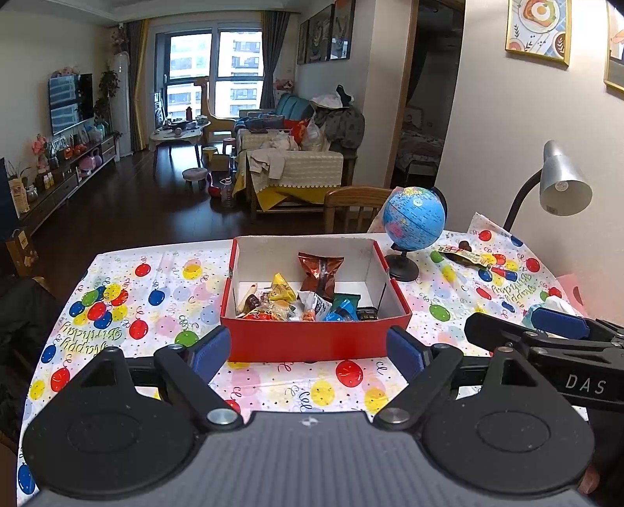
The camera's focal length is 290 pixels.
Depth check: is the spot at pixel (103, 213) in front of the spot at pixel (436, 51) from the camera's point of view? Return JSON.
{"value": true}
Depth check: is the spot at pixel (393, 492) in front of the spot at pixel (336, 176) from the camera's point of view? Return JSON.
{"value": true}
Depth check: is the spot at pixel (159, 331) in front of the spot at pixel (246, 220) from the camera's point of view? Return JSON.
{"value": true}
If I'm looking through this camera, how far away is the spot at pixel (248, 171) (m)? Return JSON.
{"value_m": 2.09}
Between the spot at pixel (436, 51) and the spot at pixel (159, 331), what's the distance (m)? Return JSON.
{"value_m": 5.43}
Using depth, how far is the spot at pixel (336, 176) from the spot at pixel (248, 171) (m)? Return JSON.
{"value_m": 0.67}
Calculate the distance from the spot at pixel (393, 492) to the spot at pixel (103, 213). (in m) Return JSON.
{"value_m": 3.11}
